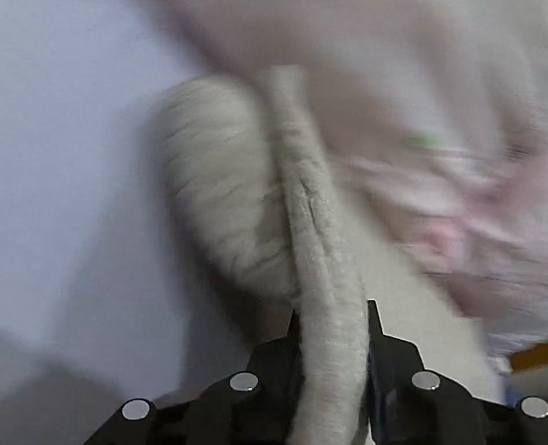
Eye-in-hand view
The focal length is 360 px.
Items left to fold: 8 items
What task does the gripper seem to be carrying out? It seems to be gripping and handling a piece of soft fabric.
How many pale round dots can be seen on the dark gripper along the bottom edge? Four dots
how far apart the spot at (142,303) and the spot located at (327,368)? 8.8 centimeters
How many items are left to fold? There are 8 items left to fold.
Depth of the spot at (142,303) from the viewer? 13.8 centimeters
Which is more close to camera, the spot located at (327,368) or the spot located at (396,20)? the spot located at (327,368)
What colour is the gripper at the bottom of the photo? The gripper is black.
